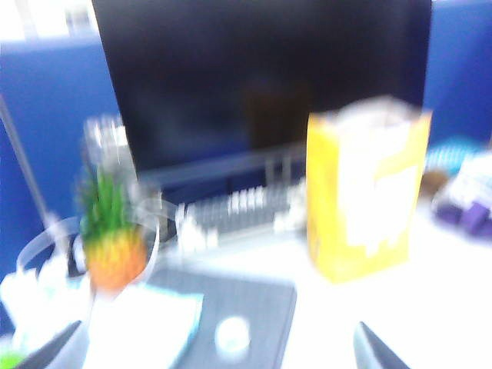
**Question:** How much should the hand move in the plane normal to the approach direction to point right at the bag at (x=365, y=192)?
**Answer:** right: 6.5in, then down: 6.6in

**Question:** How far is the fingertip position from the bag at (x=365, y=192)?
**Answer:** 17.1in

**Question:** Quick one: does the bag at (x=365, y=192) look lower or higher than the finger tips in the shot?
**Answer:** higher

